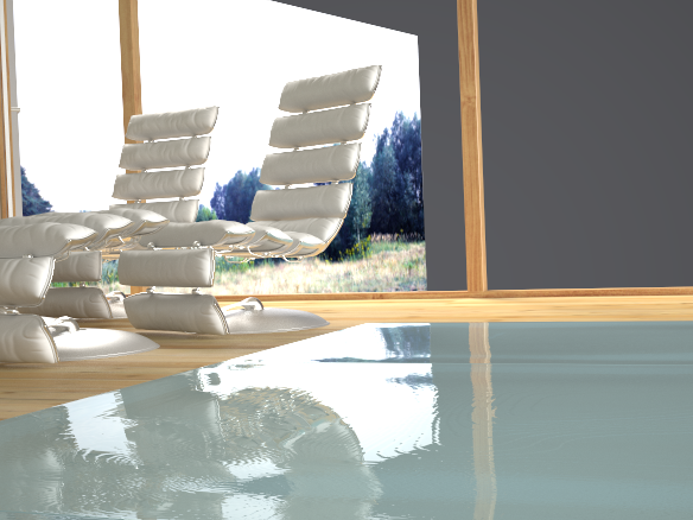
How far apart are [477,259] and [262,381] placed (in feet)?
8.87

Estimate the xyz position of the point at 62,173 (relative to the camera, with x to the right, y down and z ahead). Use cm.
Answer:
(-587, -178, 2194)

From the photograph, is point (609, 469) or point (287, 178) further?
point (287, 178)

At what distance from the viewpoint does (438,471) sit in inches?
57.1

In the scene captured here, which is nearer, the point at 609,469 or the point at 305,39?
the point at 609,469

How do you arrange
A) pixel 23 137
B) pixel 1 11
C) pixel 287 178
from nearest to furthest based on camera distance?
pixel 287 178 < pixel 1 11 < pixel 23 137

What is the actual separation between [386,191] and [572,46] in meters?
1.12

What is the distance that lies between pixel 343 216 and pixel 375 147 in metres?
1.38

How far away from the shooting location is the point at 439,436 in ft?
5.57

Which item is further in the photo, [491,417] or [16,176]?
[16,176]

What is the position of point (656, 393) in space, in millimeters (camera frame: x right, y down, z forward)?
(602, 259, 2024)

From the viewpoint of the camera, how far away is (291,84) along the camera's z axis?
14.1ft

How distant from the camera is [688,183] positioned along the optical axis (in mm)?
4635

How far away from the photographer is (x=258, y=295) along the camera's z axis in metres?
5.44

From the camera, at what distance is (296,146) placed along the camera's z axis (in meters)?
4.24

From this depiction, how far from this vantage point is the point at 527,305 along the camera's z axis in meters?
4.40

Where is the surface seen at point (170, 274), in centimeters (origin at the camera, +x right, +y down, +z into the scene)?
(-59, 5, 355)

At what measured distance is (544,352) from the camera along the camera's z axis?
276cm

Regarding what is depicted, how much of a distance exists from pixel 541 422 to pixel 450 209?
331cm

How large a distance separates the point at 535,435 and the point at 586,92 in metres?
3.38

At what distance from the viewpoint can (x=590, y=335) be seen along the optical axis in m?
3.13

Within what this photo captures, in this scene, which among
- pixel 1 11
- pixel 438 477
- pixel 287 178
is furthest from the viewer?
pixel 1 11

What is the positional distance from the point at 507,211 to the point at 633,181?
60cm
